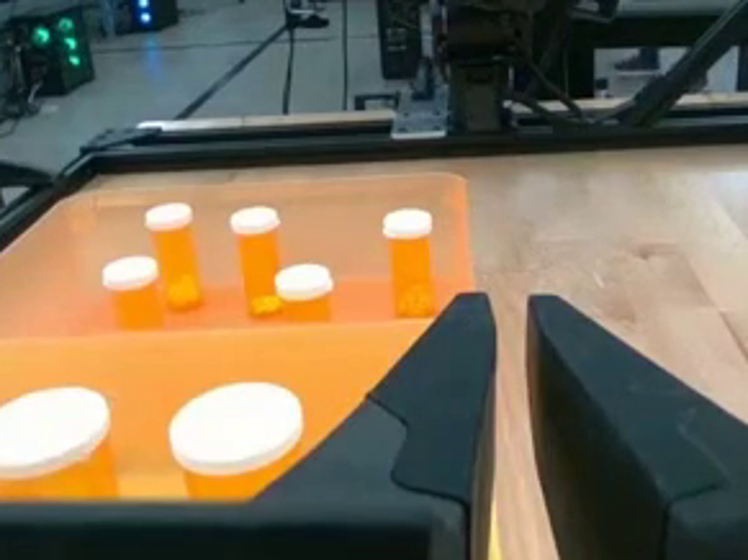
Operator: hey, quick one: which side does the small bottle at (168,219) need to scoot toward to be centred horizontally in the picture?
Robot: right
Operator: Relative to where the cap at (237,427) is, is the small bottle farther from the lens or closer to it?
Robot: farther
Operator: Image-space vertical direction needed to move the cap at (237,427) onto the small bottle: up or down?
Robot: up
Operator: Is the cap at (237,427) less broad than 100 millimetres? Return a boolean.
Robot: true
